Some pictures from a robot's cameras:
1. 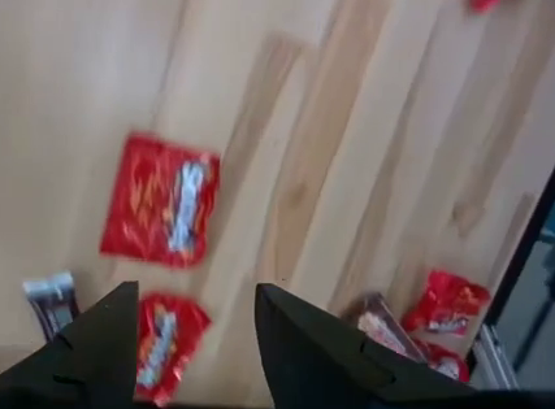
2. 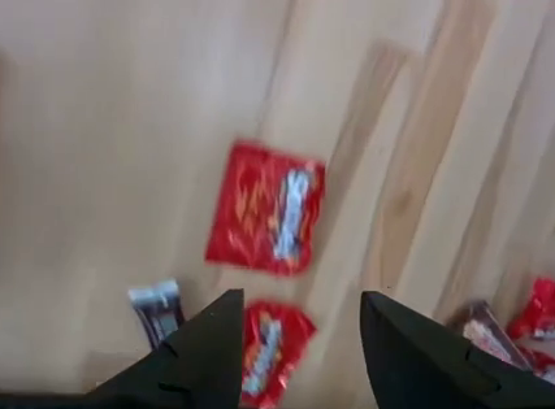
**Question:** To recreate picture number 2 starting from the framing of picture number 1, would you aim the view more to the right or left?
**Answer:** left

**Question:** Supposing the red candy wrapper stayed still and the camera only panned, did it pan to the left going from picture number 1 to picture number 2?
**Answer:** yes

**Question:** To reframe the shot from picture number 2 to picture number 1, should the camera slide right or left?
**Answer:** right

